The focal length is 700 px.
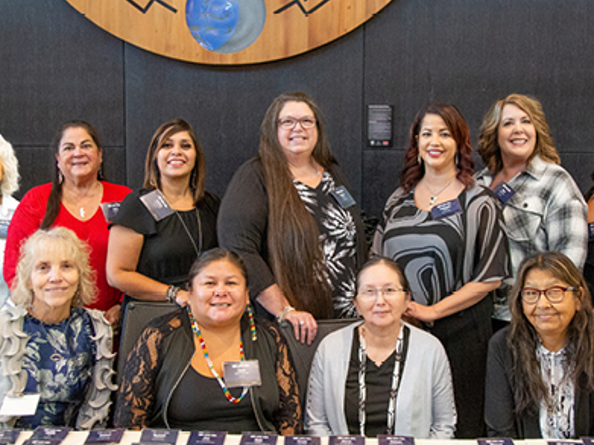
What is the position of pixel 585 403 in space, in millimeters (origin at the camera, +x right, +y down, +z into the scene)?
(766, 480, 1848)

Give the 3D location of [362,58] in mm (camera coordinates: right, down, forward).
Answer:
(296, -741, 3146)

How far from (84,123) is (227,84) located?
862 millimetres

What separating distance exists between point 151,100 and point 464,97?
4.69 feet

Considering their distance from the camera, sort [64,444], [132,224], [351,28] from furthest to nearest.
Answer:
1. [351,28]
2. [132,224]
3. [64,444]

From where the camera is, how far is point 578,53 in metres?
3.11

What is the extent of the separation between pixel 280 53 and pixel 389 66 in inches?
19.5

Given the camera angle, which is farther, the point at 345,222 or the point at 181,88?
the point at 181,88

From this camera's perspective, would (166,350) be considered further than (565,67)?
No

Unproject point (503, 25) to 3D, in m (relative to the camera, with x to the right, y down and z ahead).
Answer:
(0.93, -0.89, 3.11)

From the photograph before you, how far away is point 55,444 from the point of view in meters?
1.60

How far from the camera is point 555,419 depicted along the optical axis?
6.14ft

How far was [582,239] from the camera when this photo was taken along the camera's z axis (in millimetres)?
2245

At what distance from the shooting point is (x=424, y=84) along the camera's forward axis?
3.15 metres

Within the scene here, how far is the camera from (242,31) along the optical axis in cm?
312

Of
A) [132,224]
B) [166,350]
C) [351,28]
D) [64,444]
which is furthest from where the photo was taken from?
[351,28]

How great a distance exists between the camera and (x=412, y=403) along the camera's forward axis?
191 centimetres

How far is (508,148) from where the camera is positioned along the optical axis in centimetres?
237

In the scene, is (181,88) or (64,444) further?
(181,88)

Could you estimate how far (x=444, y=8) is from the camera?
3.11 m

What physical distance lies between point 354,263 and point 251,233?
358 millimetres

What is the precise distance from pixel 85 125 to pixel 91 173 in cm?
17

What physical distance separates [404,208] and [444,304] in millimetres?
337
